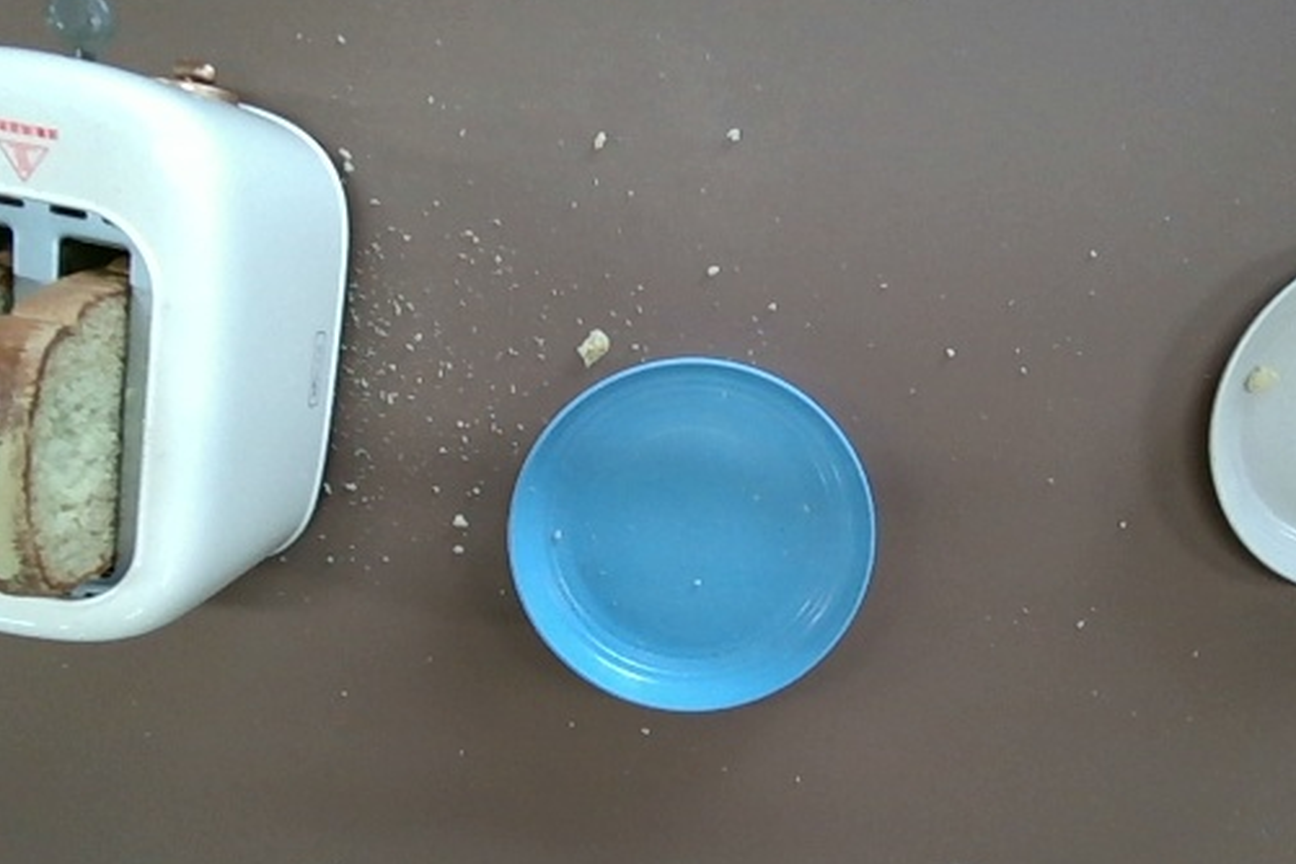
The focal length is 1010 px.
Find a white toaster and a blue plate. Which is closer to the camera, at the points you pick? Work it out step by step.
White toaster: pixel (71, 164), depth ≈ 35.4 cm
Blue plate: pixel (691, 508), depth ≈ 56.1 cm
Compare the depths: 35.4 < 56.1
Closer to the camera: white toaster
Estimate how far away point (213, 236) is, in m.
0.370
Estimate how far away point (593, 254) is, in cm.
53.0
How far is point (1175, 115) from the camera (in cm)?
52.7
